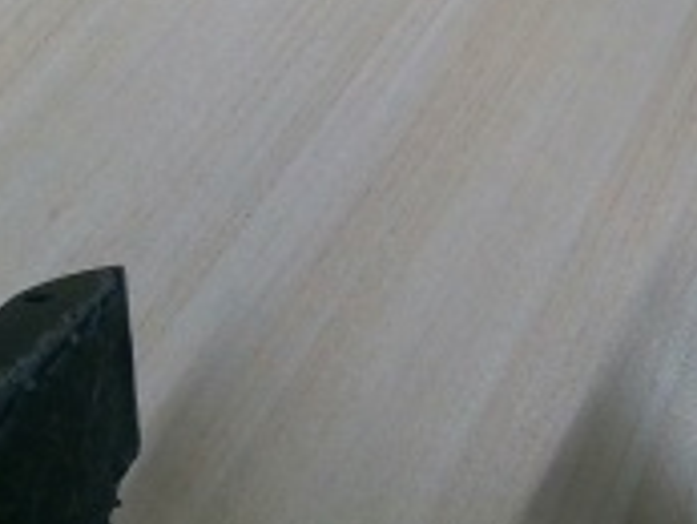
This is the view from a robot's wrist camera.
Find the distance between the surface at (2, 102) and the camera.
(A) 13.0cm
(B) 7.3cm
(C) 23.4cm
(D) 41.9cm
A

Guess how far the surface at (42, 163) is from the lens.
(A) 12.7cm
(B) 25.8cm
A

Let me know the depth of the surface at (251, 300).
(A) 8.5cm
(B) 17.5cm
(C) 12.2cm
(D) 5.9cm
C

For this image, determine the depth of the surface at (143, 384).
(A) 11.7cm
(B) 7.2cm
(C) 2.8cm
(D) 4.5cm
A

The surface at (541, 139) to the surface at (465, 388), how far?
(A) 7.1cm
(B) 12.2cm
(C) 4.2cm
C

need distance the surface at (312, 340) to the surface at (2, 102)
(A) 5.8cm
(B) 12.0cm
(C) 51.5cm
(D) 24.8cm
A

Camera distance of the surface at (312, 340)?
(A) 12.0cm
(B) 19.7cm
A

